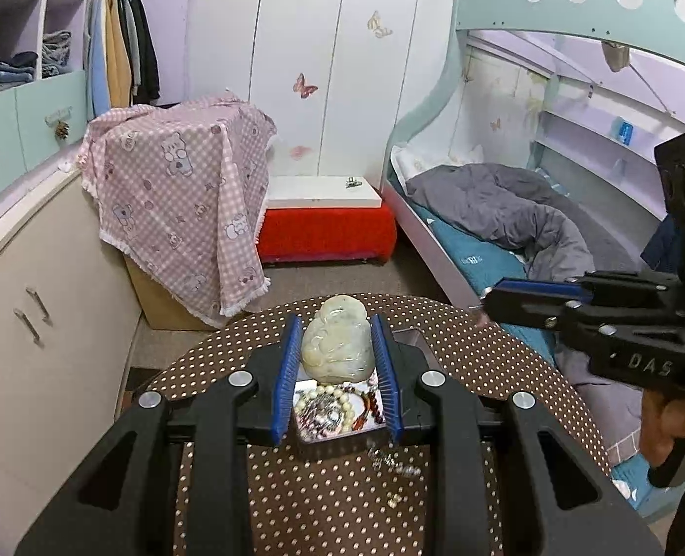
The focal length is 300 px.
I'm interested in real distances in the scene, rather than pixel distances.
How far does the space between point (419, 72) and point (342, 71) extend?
0.428 m

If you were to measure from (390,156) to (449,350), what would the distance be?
140.9cm

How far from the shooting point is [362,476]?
23.9 cm

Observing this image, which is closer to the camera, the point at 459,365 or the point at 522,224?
the point at 459,365

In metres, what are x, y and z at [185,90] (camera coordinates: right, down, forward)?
(-0.764, -0.888, 1.113)

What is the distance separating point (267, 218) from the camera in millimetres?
1311

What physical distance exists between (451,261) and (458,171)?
62.7cm

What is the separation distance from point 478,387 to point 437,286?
4.251ft

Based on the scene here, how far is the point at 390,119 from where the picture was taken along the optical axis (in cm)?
146.4

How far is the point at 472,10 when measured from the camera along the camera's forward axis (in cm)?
94.7

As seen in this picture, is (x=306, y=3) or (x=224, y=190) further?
(x=306, y=3)

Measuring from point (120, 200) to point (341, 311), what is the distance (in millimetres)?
949

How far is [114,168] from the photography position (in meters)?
0.670

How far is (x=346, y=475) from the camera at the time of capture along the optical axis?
0.238 m

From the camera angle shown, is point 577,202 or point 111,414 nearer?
point 111,414

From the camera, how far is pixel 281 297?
1.378 m

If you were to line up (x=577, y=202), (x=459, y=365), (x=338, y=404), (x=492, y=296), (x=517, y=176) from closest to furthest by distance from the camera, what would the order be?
(x=492, y=296)
(x=338, y=404)
(x=459, y=365)
(x=517, y=176)
(x=577, y=202)

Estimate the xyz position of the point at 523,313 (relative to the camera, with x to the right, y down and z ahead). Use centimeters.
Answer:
(8.5, 1.9, 12.5)

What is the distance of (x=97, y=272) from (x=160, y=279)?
236 millimetres

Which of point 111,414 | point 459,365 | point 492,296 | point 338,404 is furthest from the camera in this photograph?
point 111,414

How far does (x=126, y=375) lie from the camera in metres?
0.895

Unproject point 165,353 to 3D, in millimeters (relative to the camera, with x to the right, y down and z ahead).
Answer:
(-704, 320, 1045)

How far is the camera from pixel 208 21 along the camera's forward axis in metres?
0.920
